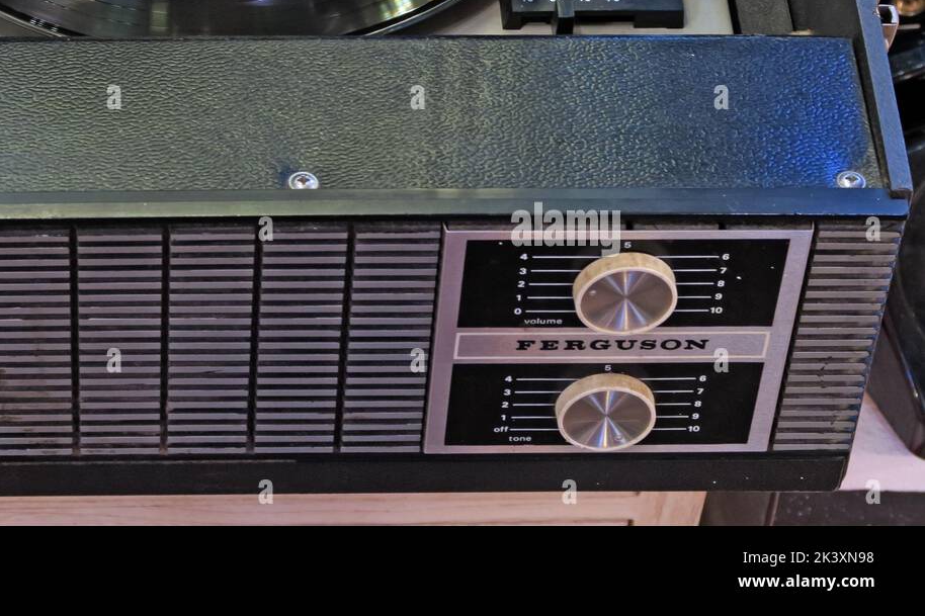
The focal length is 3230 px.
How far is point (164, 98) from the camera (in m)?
1.083
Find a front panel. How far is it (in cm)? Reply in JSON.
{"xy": [279, 347], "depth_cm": 110.3}
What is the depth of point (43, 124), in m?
1.075
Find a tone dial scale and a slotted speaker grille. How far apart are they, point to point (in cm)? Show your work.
Tone dial scale: at (548, 382), depth ≈ 112.3 cm
Slotted speaker grille: at (73, 341), depth ≈ 109.9 cm
Difference in the image plane ≈ 16.4 cm
Depth difference = 112.3 - 109.9 = 2.4 cm
Straight-line distance = √(difference in the image plane² + depth difference²) = √(16.4² + 2.4²) = 16.6 cm
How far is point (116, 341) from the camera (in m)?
1.099
